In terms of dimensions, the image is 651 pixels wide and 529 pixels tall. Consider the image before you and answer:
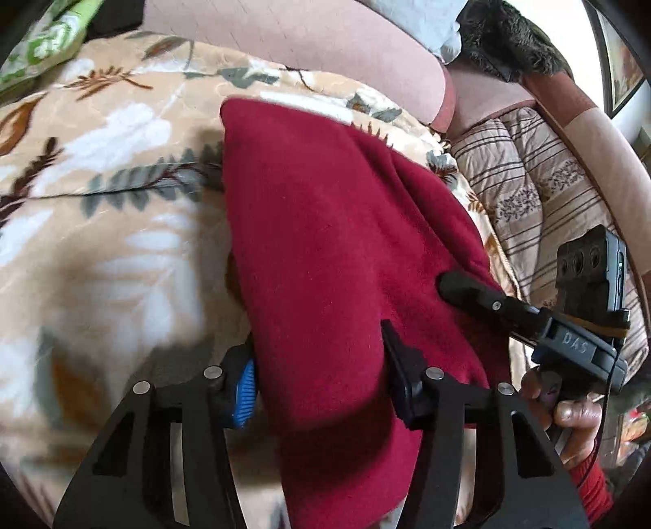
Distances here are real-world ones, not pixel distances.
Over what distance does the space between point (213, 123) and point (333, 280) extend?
0.20m

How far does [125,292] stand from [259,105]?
154 mm

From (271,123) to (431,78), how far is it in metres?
0.49

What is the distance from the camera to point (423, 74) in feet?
1.25

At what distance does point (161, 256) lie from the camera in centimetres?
13.5

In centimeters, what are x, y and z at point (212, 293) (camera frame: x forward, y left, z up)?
(14.4, 6.8, -1.6)

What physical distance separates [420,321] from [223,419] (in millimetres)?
120

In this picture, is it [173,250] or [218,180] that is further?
[218,180]

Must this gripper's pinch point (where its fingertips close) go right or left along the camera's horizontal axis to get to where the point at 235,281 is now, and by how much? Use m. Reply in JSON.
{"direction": "left", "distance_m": 0.056}

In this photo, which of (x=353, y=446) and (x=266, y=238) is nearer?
(x=353, y=446)

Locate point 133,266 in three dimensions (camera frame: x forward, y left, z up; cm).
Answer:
(12.2, 11.6, 0.0)

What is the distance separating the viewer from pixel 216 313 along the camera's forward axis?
0.462 feet

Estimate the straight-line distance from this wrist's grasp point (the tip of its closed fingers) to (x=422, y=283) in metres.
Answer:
0.07

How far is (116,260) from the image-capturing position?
116 mm

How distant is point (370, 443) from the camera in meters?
0.08

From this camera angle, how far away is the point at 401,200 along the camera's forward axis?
0.17m

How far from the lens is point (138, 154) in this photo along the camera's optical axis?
0.484 ft

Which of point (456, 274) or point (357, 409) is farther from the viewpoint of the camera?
point (456, 274)

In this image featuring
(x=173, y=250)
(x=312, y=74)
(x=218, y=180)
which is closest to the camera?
(x=173, y=250)

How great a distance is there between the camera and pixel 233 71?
0.825 ft

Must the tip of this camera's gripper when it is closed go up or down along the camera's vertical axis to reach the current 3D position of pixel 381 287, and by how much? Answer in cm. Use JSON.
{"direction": "up", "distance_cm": 2.3}

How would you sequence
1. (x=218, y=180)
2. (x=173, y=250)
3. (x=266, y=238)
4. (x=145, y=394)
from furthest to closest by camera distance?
(x=218, y=180)
(x=173, y=250)
(x=266, y=238)
(x=145, y=394)

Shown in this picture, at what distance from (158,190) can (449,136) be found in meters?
0.67

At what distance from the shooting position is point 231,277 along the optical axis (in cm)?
15.5

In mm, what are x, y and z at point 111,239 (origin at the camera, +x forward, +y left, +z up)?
(118, 135, 18)

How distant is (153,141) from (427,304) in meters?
0.25

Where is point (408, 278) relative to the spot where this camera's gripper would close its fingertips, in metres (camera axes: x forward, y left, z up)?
(0.021, -0.054, 0.028)
